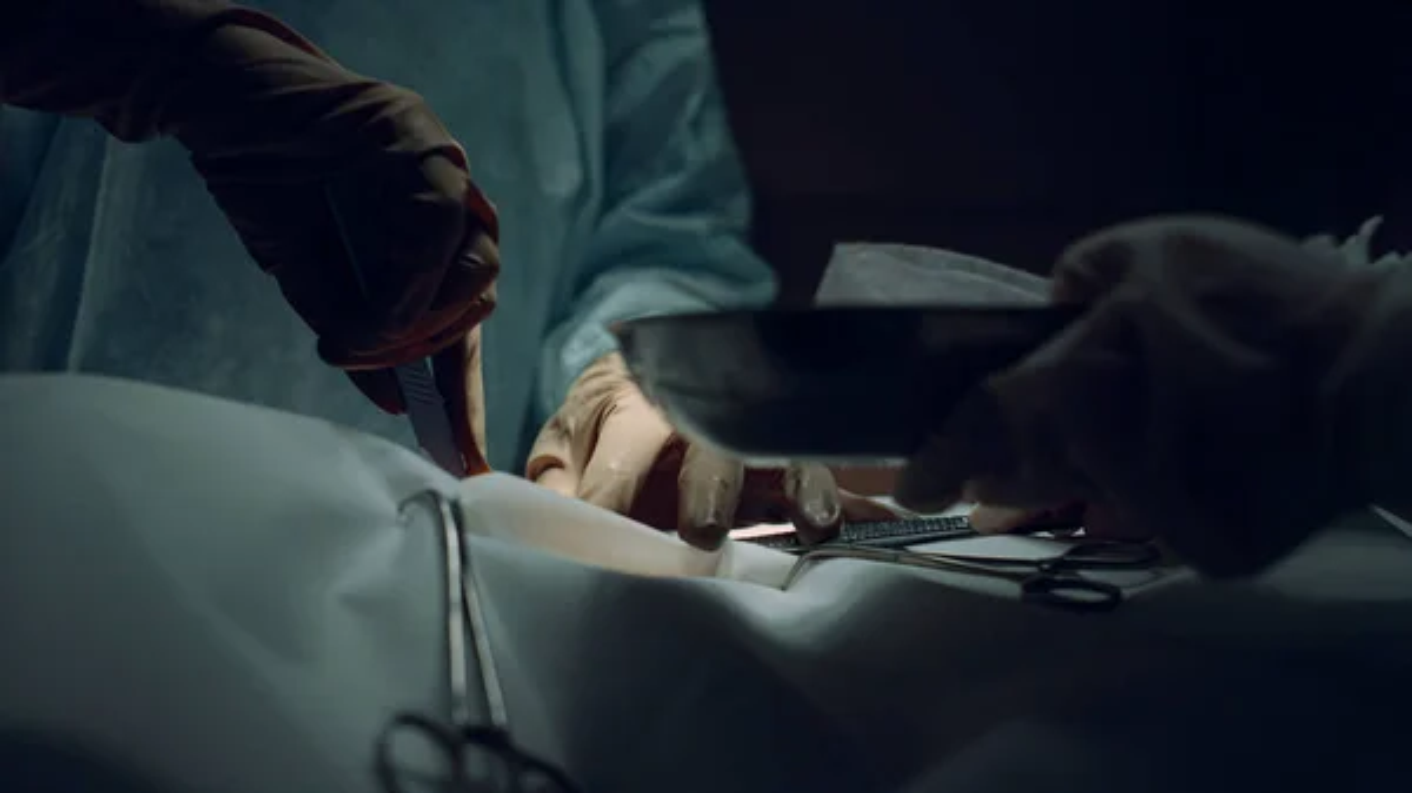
Q1. Farther one, the surgical scissors seen at <1020, 570> or the latex glove seen at <1180, 396>? Reply in plain English.
A1. It would be the surgical scissors.

Q2. What depth would a depth sensor at the camera report for point <1231, 427>? Reply in plain English.
A2. I'd estimate 14.9 inches.

Q3. How far does point <848, 375> lie from the point of view of this shot? Reply in plain English.
A3. It's about 15.2 inches away.

Q4. I need to know if point <1253, 457> is closer than 30 inches to the camera. Yes or no?
A4. yes

Q5. What's the z-distance of point <12, 469> from the camera? Reply in plain English.
A5. Roughly 13.9 inches.

Q6. The surgical scissors seen at <1020, 570> to the latex glove seen at <1180, 396>, how far? Reply in plain English.
A6. Best guess: 5.7 inches.

